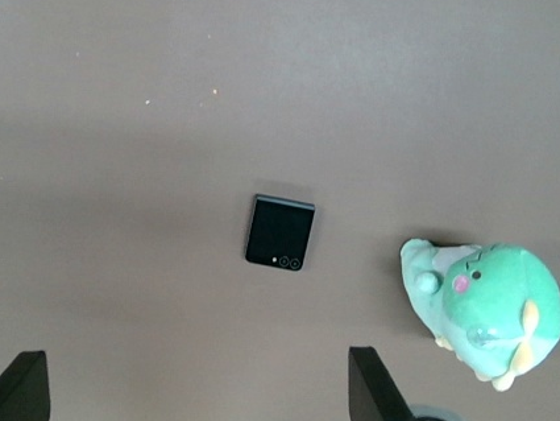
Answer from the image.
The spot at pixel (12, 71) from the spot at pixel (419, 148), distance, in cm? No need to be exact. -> Looks like 49 centimeters.
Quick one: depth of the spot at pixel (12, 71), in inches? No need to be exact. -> Roughly 22 inches.
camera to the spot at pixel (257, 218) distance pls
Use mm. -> Approximately 608 millimeters.
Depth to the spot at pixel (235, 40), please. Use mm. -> I'd estimate 566 millimeters.
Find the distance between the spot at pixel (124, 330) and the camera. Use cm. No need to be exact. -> Close to 65 centimeters.
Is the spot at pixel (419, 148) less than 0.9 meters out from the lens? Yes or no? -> Yes.
